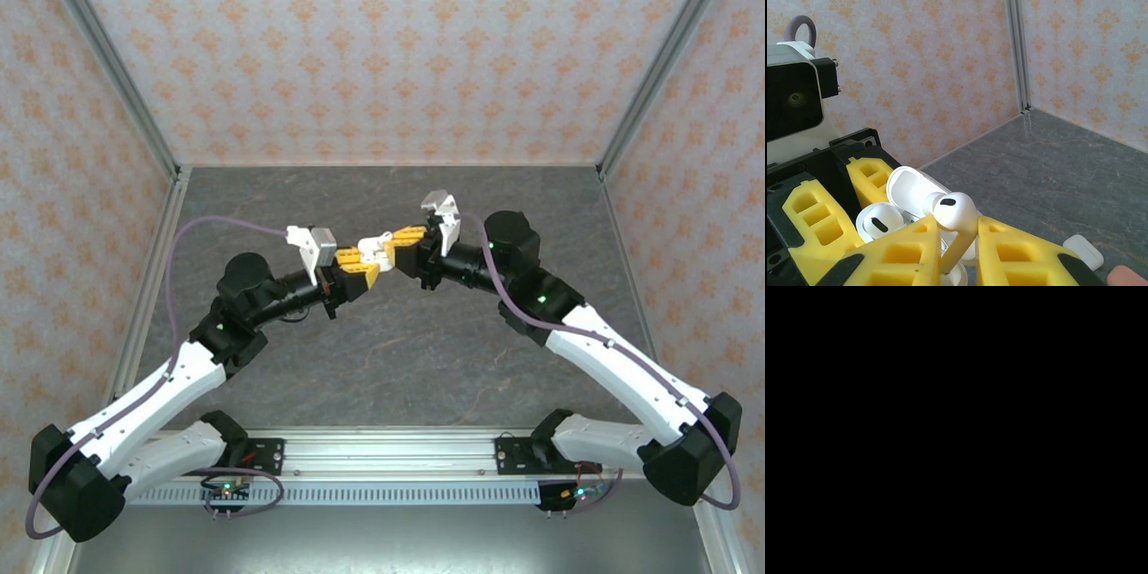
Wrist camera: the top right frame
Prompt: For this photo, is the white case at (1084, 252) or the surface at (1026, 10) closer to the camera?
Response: The white case at (1084, 252).

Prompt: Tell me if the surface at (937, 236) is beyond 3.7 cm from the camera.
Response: Yep.

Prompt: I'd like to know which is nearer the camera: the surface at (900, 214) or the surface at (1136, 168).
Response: The surface at (900, 214).

